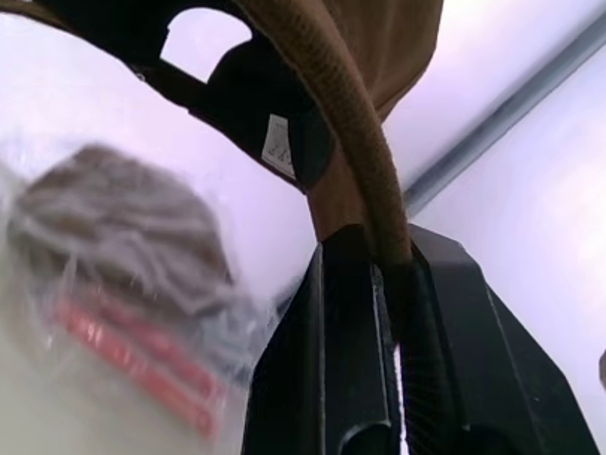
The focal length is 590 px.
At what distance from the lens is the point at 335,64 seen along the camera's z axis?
0.225 ft

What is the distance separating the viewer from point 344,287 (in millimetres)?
76

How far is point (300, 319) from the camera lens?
0.072 meters

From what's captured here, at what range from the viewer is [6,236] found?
463 millimetres

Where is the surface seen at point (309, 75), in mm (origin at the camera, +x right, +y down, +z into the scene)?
(1, -18, 69)

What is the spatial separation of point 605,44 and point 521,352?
3.077ft

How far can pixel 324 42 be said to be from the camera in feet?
0.223

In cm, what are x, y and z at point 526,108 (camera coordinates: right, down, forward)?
(33.1, -17.8, 87.7)

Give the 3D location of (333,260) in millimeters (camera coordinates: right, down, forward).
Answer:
(4, 4, 81)

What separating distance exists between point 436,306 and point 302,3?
0.039 meters

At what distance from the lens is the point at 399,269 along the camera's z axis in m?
0.080

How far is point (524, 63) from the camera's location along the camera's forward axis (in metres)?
0.865

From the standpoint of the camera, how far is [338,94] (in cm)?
7.0

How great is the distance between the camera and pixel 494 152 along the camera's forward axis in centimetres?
88.8
